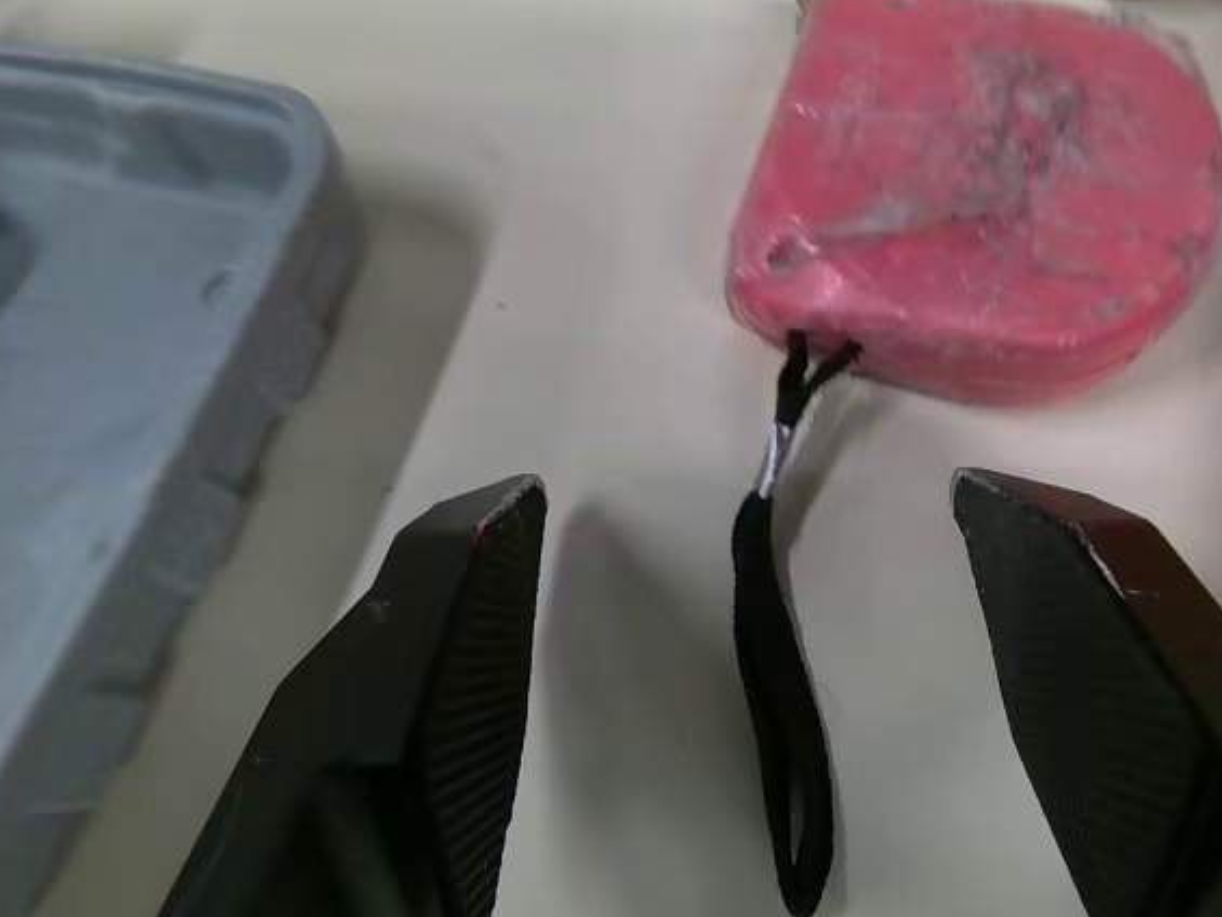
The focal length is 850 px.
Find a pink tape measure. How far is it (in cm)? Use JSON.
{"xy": [983, 174], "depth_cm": 11.4}
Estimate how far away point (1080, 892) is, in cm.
7.6
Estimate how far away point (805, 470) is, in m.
0.110
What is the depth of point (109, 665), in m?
0.095
